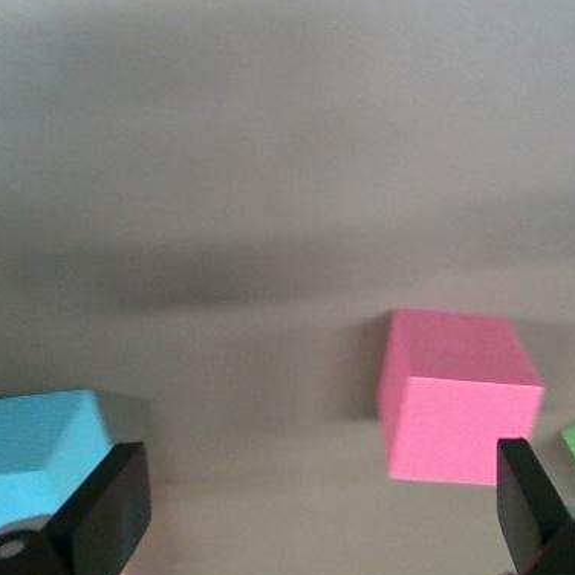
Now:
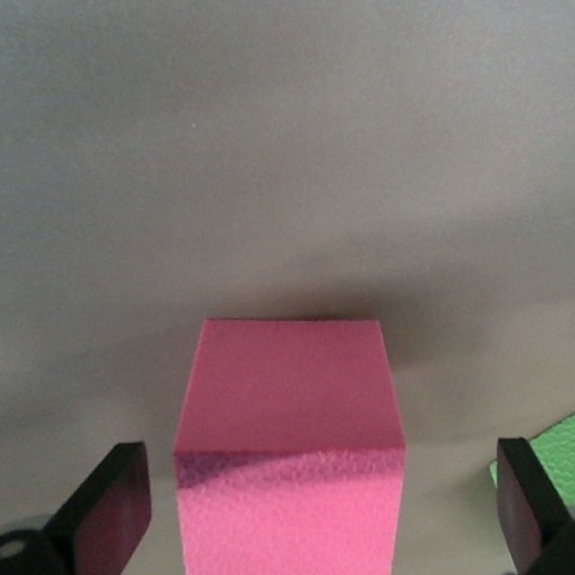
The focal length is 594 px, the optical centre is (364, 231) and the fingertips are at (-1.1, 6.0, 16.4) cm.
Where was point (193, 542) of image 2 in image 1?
[404, 438]
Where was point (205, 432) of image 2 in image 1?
[419, 364]
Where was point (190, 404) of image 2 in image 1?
[404, 351]
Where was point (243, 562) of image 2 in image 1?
[432, 456]
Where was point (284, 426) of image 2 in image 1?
[466, 368]
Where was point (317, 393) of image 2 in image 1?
[480, 354]
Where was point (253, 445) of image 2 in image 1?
[451, 375]
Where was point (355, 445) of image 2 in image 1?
[512, 381]
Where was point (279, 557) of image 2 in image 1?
[453, 454]
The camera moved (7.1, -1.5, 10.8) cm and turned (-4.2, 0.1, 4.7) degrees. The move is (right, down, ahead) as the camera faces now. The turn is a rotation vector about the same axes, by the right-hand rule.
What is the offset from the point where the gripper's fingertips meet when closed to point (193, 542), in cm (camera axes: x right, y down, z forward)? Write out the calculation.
Same point in image 1: (404, 438)
Lens distortion: small
Without the rotation = (404, 438) rotated by (4.2, -0.1, -4.7) degrees = (417, 387)
Disparity in x = 417 − 193 = 224 px
Pixels from centre = 417 − 364 = 53 px
Depth = (focal length × move right − pixels from centre × move ahead) ÷ disparity = (594 × 7.1 − 53 × 10.8) ÷ 224 = (4217.4 − 572.4) ÷ 224 = 3645 ÷ 224 = 16.3 cm
Right of the camera = (x − centre x) × depth ÷ focal length = (193 − 364) × 16.3 ÷ 594 = -4.7 cm
Down from the camera = (y − centre y) × depth ÷ focal length = (542 − 231) × 16.3 ÷ 594 = 8.5 cm
Offset = (right, down, depth) − fingertips = (-4.7, 8.5, 16.3) − (-1.1, 6.0, 16.4) = (-3.6, 2.5, -0.1) cm
Is that point where the fingertips would close? no
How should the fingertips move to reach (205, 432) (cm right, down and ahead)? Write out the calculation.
Same point in image 1: (419, 364)
Lens distortion: small
Without the rotation = (419, 364) rotated by (4.2, -0.1, -4.7) degrees = (426, 314)
Disparity in x = 426 − 205 = 221 px
Pixels from centre = 426 − 364 = 62 px
Depth = (focal length × move right − pixels from centre × move ahead) ÷ disparity = (594 × 7.1 − 62 × 10.8) ÷ 221 = (4217.4 − 669.6) ÷ 221 = 3547.8 ÷ 221 = 16.1 cm
Right of the camera = (x − centre x) × depth ÷ focal length = (205 − 364) × 16.1 ÷ 594 = -4.3 cm
Down from the camera = (y − centre y) × depth ÷ focal length = (432 − 231) × 16.1 ÷ 594 = 5.4 cm
Offset = (right, down, depth) − fingertips = (-4.3, 5.4, 16.1) − (-1.1, 6.0, 16.4) = (-3.2, -0.6, -0.3) cm
Is that point where the fingertips would close? maybe
